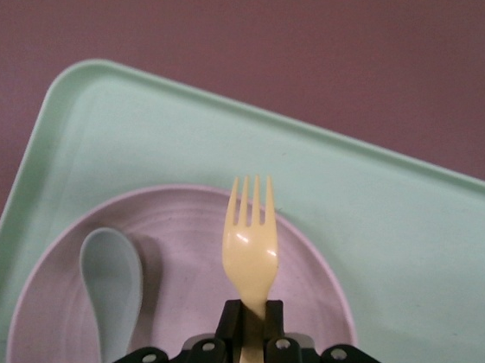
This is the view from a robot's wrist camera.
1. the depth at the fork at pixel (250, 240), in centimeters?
Close to 15.4 centimeters.
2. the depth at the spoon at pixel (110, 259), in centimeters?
Close to 19.9 centimeters.
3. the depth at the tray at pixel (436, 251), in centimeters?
Close to 20.5 centimeters.
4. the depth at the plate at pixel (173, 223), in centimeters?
Close to 20.8 centimeters.
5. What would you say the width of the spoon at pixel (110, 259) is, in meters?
Maybe 0.033 meters.
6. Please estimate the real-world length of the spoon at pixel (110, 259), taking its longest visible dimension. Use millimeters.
Best guess, 71 millimeters.
